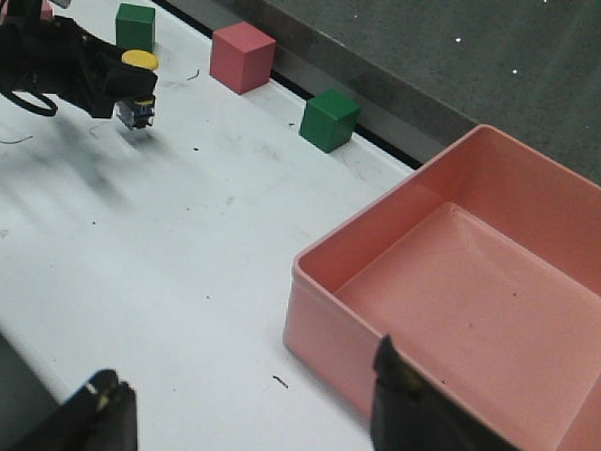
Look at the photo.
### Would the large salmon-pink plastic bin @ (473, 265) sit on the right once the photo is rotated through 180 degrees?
no

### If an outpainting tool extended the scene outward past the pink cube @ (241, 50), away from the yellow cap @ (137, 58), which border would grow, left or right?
right

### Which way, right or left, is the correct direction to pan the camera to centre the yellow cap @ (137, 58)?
left

